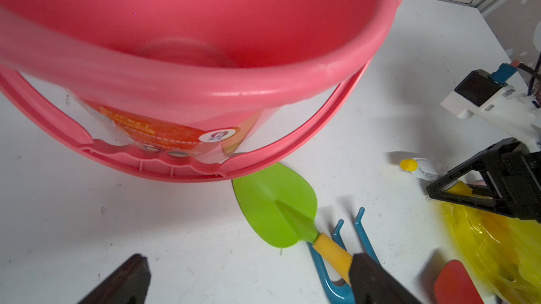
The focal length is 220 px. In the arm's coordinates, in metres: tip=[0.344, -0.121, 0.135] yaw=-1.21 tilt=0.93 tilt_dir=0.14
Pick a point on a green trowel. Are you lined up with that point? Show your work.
Green trowel: at (275, 206)
Where the gripper would land if it went straight down: (212, 253)
Gap right in the image ~ 0.064 m
Gap up in the image ~ 0.041 m
Image right, in the arm's axes = (cos(yaw), sin(yaw)) = (cos(-1.21), sin(-1.21)) = (0.353, -0.936)
Image up, in the arm's axes = (-sin(yaw), cos(yaw)) = (0.936, 0.353)
Move = gap right * image right + gap up * image up = 0.064 * (0.353, -0.936) + 0.041 * (0.936, 0.353) = (0.061, -0.045) m
Goal = tip + move = (0.344, -0.121) + (0.061, -0.045) = (0.405, -0.166) m
Length of the move = sqrt(0.061**2 + (-0.045)**2) = 0.076 m
Lined up (within 0.02 m)? 0.076 >= 0.02, so no
